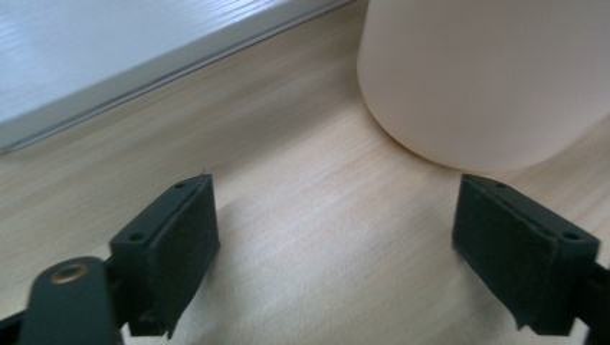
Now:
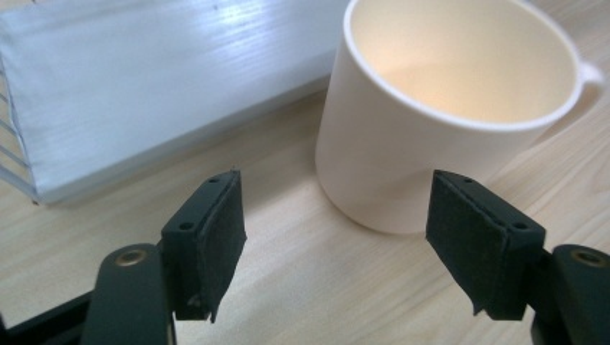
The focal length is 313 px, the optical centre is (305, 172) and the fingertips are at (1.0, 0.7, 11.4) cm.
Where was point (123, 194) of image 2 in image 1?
[93, 140]
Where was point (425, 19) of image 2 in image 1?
out of view
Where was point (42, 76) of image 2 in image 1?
out of view
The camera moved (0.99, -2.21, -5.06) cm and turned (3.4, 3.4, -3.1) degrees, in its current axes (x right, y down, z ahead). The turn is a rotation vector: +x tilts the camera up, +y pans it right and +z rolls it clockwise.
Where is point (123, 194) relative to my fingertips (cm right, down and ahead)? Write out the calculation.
Match in image 1: (93, 140)
Lens distortion: small
Corrected for the turn = (93, 140) rotated by (-3.4, -3.4, 3.1) degrees = (68, 145)
Shift in x = 68 - 123 = -55 px
Pixels from centre = 68 - 305 = -237 px
Depth = (focal length × move right - pixels from centre × move ahead) / shift = (313 × 0.99 - (-237) × (-5.06)) / (-55) = (309.87 - 1199.22) / (-55) = -889.35 / (-55) = 16.2 cm
Right of the camera = (x - centre x) × depth / focal length = (123 - 305) × 16.2 / 313 = -9.4 cm
Down from the camera = (y - centre y) × depth / focal length = (194 - 172) × 16.2 / 313 = 1.1 cm
Offset = (right, down, depth) - fingertips = (-9.4, 1.1, 16.2) - (1.0, 0.7, 11.4) = (-10.4, 0.4, 4.8) cm
Between the fingers? no
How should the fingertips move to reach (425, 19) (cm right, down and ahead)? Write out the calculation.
Match in image 1: out of view, so can't triangulate
Estimated depth ≈ 14.3 cm
Right of the camera = (x - centre x) × depth / focal length = (425 - 305) × 14.3 / 313 = 5.5 cm
Down from the camera = (y - centre y) × depth / focal length = (19 - 172) × 14.3 / 313 = -7.0 cm
Offset = (right, down, depth) - fingertips = (5.5, -7.0, 14.3) - (1.0, 0.7, 11.4) = (4.5, -7.7, 2.9) cm
Between the fingers? no
